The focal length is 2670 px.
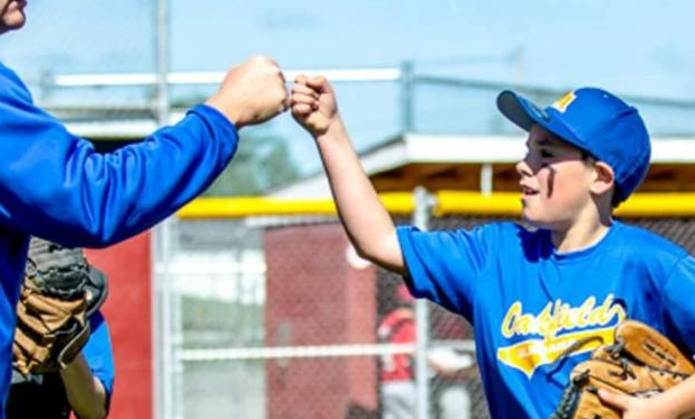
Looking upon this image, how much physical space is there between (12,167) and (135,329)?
34.8 feet

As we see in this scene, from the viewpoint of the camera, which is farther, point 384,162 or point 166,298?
point 384,162

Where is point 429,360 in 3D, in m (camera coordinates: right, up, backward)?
(0.48, -0.88, -15.67)

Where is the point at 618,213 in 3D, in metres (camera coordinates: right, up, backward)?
(1.59, -0.03, -15.70)

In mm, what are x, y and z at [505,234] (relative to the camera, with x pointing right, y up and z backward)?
(439, -69, -7420)

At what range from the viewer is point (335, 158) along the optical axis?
721 centimetres

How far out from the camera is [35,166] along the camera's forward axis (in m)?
5.02

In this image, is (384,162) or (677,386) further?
(384,162)

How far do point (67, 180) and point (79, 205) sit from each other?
54 millimetres

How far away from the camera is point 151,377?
15530 mm

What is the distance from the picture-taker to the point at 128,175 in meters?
5.19

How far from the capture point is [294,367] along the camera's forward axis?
1660 cm

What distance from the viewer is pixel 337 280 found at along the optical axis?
668 inches

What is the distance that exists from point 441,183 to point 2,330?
2011 cm

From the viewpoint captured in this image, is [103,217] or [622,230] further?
[622,230]

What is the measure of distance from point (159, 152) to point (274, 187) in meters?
24.0

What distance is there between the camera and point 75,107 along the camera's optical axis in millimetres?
15823

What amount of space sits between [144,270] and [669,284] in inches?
348

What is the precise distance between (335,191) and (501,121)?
1648cm

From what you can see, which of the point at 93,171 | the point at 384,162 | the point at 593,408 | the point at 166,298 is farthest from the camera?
the point at 384,162

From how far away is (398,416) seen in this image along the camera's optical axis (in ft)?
53.9

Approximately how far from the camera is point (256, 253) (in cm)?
1688

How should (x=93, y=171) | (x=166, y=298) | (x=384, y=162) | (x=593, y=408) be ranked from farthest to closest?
(x=384, y=162), (x=166, y=298), (x=593, y=408), (x=93, y=171)
